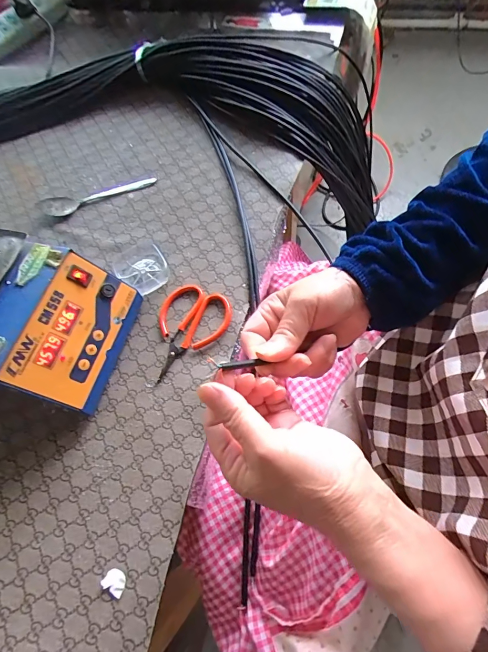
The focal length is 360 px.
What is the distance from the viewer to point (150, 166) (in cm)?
50.2

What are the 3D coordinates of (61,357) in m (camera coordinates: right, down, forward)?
(-0.170, 0.030, 0.332)

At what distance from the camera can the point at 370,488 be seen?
20.6 centimetres

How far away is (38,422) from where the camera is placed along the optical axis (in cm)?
36.4

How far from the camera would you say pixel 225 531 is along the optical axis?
36.4 centimetres

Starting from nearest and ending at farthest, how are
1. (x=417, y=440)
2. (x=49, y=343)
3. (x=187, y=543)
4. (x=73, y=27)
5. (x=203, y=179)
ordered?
(x=417, y=440), (x=49, y=343), (x=187, y=543), (x=203, y=179), (x=73, y=27)

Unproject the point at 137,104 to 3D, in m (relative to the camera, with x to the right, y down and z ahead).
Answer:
(-0.159, -0.331, 0.533)

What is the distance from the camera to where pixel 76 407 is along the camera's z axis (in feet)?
1.105

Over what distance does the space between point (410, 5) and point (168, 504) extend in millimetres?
1583

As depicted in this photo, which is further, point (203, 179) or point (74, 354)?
point (203, 179)

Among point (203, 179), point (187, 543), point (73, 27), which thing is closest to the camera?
point (187, 543)

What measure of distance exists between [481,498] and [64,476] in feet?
1.124

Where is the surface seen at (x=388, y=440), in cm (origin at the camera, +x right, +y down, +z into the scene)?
(11.8, 9.3, 28.9)

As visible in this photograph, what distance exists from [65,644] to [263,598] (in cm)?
17.0

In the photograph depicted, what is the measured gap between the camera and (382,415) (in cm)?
30.5

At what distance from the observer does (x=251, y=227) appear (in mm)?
453

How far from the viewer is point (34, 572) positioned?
0.309 m

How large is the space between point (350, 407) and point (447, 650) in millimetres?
187

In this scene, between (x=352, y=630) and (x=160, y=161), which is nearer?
(x=352, y=630)

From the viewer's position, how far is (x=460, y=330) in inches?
9.20

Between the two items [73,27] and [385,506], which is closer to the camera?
[385,506]

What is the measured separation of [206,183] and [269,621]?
0.504 meters

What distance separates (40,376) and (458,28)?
1.734 m
